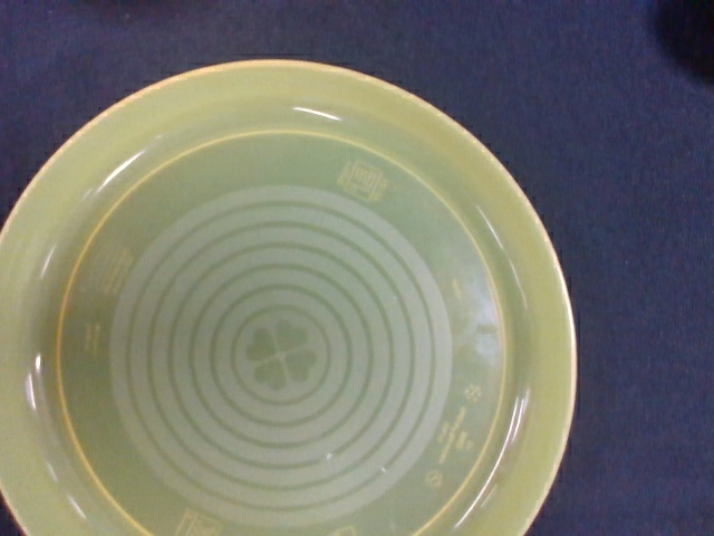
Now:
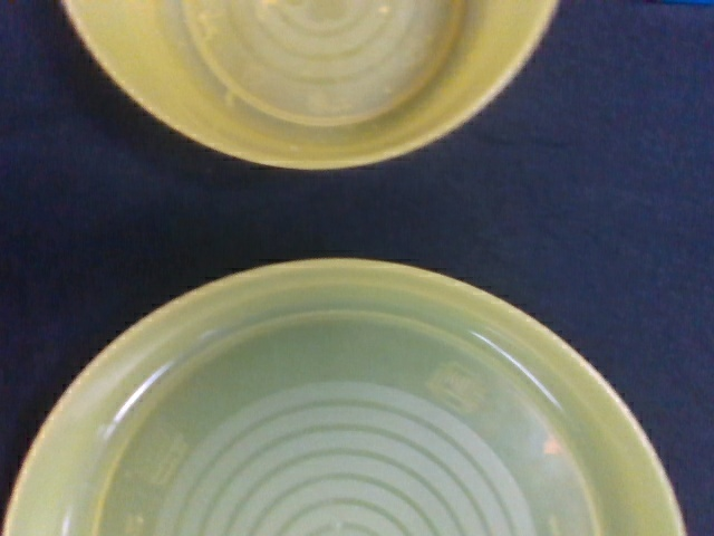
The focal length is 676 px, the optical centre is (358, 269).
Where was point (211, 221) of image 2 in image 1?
[132, 59]
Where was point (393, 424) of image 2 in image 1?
[310, 218]
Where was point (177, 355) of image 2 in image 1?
[113, 172]
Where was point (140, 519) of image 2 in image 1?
[97, 327]
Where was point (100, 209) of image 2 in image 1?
[34, 59]
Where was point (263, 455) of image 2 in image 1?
[200, 256]
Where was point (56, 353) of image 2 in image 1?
[8, 189]
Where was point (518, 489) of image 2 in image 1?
[423, 261]
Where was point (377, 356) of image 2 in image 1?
[290, 161]
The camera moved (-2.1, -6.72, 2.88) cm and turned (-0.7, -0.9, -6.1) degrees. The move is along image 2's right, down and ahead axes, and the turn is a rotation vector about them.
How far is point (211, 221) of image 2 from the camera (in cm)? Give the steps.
In image 1: (132, 59)
Lens distortion: small
Without the rotation = (132, 59) rotated by (0.7, 0.9, 6.1) degrees = (167, 29)
Shift in y = 29 − 221 = -192 px
Pixels from centre = 29 − 269 = -240 px
Depth = (focal length × move down − pixels from centre × move ahead) ÷ shift = (676 × (-6.72) − (-240) × 2.88) ÷ (-192) = (-4542.72 − (-691.2)) ÷ (-192) = -3851.52 ÷ (-192) = 20.1 cm
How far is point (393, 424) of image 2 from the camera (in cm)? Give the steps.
In image 1: (310, 218)
Lens distortion: small
Without the rotation = (310, 218) rotated by (0.7, 0.9, 6.1) degrees = (327, 206)
Shift in y = 206 − 424 = -218 px
Pixels from centre = 206 − 269 = -63 px
Depth = (focal length × move down − pixels from centre × move ahead) ÷ shift = (676 × (-6.72) − (-63) × 2.88) ÷ (-218) = (-4542.72 − (-181.44)) ÷ (-218) = -4361.28 ÷ (-218) = 20.0 cm
